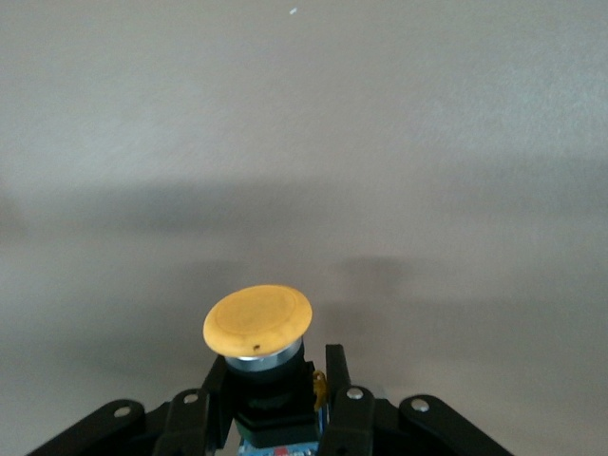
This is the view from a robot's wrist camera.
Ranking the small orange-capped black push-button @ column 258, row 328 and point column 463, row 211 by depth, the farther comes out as point column 463, row 211.
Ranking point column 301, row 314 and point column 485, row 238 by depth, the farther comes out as point column 485, row 238.
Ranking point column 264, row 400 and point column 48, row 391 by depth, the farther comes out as point column 48, row 391.
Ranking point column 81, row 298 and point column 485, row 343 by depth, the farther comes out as point column 81, row 298.
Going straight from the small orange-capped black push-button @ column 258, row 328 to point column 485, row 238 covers 14.2 cm.
